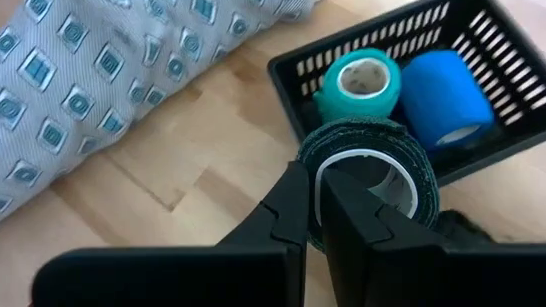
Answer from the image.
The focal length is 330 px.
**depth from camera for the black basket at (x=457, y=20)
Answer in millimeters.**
Estimated at 237 millimeters.

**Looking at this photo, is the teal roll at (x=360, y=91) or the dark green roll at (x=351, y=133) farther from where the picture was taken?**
I'd go with the teal roll.

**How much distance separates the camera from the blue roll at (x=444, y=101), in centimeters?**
It's roughly 20.2 centimeters from the lens.

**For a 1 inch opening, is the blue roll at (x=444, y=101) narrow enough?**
no

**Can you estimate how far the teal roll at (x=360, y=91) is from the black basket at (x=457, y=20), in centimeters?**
Estimated: 9.4 centimeters.

